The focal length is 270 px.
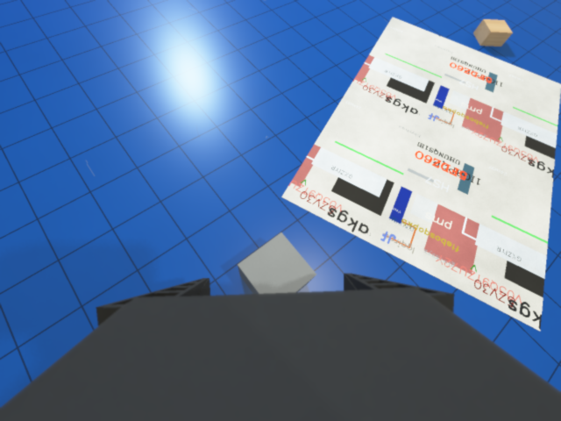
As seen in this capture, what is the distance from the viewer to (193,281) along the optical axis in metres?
0.121

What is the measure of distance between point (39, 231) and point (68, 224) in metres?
0.018

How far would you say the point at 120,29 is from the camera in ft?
0.946

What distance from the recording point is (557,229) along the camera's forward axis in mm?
232

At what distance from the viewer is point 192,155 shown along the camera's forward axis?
230 mm

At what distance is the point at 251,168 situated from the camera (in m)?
0.230

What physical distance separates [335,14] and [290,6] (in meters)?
0.056

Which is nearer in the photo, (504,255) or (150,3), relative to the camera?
(504,255)

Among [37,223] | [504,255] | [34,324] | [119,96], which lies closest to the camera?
[34,324]

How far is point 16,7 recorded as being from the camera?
28.8cm

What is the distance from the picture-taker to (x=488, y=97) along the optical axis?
0.965 ft

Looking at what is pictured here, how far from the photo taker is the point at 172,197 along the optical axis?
21.2 cm

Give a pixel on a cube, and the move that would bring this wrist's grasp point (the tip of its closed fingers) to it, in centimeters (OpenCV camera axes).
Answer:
(275, 268), offset (-0.1, -0.2, 2.9)

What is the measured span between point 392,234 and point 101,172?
0.236m

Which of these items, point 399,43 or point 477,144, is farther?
point 399,43

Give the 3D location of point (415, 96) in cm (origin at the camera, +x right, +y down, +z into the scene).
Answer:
(14.1, -11.9, 28.4)

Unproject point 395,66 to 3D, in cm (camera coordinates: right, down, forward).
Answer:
(12.8, -16.0, 30.3)

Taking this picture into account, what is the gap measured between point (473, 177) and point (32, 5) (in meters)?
0.482

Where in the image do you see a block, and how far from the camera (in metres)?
(492,32), 0.320 metres
